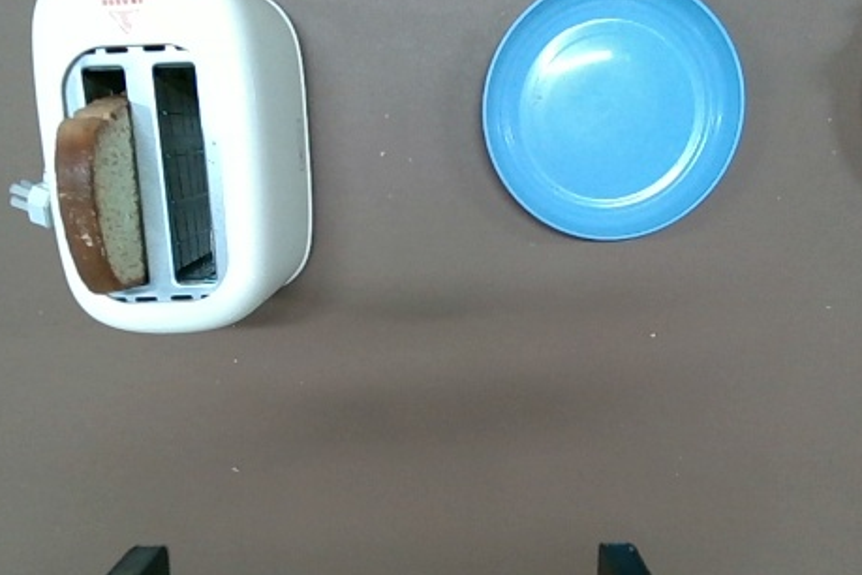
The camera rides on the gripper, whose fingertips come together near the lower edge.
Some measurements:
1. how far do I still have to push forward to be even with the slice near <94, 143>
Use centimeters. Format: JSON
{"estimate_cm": 22.6}
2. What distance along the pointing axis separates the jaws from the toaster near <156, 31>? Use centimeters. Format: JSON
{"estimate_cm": 26.0}
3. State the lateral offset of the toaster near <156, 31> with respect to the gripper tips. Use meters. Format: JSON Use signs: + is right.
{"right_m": -0.145}
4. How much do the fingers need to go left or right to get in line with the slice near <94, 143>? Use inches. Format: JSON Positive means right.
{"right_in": -6.6}
